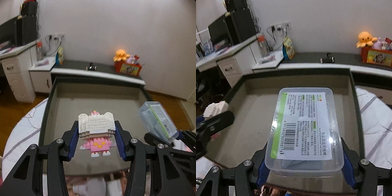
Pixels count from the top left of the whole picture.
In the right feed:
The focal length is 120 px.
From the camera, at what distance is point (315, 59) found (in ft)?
3.642

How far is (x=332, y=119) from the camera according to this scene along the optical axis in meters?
0.098

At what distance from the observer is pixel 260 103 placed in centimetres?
28.9

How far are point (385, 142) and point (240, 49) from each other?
4.075ft

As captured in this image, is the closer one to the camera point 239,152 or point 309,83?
point 239,152

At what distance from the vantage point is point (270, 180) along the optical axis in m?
0.144

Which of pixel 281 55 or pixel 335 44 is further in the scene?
pixel 281 55

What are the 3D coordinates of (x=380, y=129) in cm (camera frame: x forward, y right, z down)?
(16.8, 15.7, 5.4)

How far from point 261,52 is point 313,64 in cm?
66.6

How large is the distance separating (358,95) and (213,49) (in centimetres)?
222.2

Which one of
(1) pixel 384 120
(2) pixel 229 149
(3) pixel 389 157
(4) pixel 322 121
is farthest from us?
(2) pixel 229 149

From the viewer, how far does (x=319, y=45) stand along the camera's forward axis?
3.889 feet

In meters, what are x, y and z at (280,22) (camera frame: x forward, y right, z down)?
(1.121, -0.167, -0.842)

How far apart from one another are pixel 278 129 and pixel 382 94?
113.1 centimetres

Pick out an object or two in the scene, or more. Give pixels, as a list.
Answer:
- clear plastic box [305,124]

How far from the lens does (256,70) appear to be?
3.911 ft

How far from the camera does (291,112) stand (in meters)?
0.104

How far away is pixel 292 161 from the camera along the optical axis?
7.3 cm
